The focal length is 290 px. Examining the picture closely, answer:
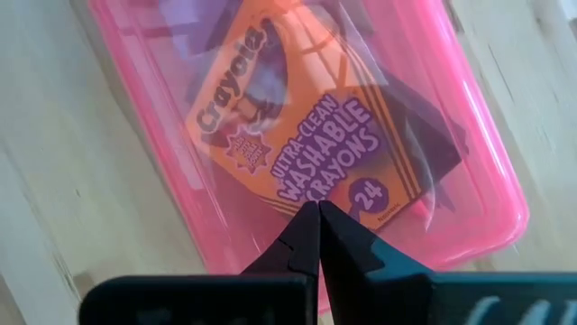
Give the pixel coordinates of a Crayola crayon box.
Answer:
[297,135]

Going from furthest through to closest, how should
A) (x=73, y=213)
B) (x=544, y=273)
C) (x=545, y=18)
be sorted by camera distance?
(x=73, y=213)
(x=545, y=18)
(x=544, y=273)

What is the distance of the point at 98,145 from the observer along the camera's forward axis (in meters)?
0.140

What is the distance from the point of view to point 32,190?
14.5 centimetres

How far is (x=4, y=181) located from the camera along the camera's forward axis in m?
0.145

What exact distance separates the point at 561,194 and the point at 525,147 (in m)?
0.028

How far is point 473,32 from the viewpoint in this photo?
124mm

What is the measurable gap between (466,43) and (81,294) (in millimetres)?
225

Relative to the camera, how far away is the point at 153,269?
148 mm

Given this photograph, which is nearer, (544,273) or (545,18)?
(544,273)

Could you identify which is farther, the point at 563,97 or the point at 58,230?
the point at 58,230

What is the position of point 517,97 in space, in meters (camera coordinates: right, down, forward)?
(0.099, -0.029, 0.127)

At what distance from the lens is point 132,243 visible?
14.7 cm

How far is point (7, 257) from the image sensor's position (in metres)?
0.152

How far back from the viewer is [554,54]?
124 millimetres

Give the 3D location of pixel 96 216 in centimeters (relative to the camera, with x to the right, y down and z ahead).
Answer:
(-9.8, 2.7, 14.6)

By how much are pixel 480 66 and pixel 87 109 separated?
0.181 m

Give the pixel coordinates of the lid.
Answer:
(311,193)

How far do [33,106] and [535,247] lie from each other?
24.9cm
